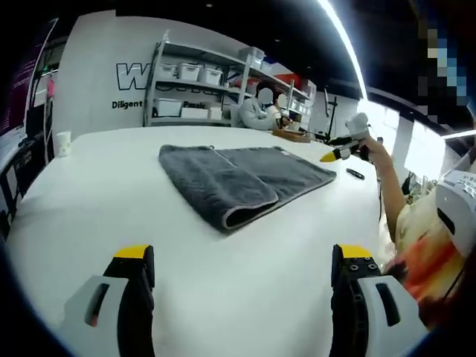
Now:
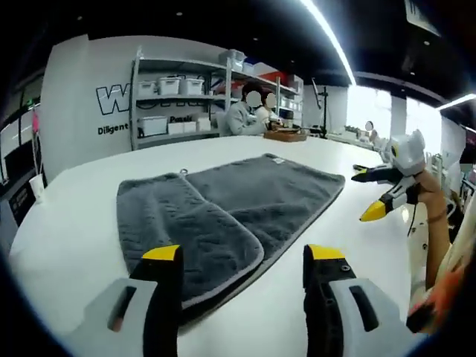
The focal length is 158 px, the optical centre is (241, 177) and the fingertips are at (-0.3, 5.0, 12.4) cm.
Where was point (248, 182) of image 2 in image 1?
[263, 162]
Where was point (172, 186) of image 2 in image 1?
[207, 154]
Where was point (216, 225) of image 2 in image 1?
[248, 178]
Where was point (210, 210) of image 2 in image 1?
[242, 170]
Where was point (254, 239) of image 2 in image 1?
[271, 190]
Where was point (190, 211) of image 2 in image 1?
[228, 169]
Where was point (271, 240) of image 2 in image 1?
[281, 193]
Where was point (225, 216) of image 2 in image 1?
[252, 175]
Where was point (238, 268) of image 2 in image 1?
[264, 200]
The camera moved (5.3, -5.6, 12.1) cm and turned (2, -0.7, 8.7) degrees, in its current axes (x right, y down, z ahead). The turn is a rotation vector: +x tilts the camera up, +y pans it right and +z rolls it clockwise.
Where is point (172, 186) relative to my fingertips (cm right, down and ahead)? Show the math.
Same point in image 1: (207, 154)
Lens distortion: too large to triangulate
Depth by eye ≈ 33.7 cm
Right of the camera ≈ -15.6 cm
Down from the camera ≈ 1.9 cm
From the fingertips = (right, down, depth) - fingertips = (-15.6, 1.9, 33.7) - (-0.3, 5.0, 12.4) = (-15.3, -3.1, 21.3) cm
Would the fingertips close on that exact spot? no
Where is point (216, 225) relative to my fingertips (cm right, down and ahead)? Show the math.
Same point in image 1: (248, 178)
Lens distortion: small
Corrected for the turn = (248, 178) rotated by (-2, 0.7, -8.7) degrees = (250, 182)
Parallax in y = 182 - 225 = -43 px
Pixels from centre = 182 - 177 = 5 px
Depth = (focal length * move down - pixels from centre * move ahead) / parallax = (158 * (-5.6) - 5 * 12.1) / (-43) = (-884.8 - 60.5) / (-43) = -945.3 / (-43) = 22.0 cm
Right of the camera ≈ -3.5 cm
Down from the camera ≈ 7.0 cm
From the fingertips = (right, down, depth) - fingertips = (-3.5, 7.0, 22.0) - (-0.3, 5.0, 12.4) = (-3.2, 2.0, 9.6) cm
Would the fingertips close on that exact spot? no
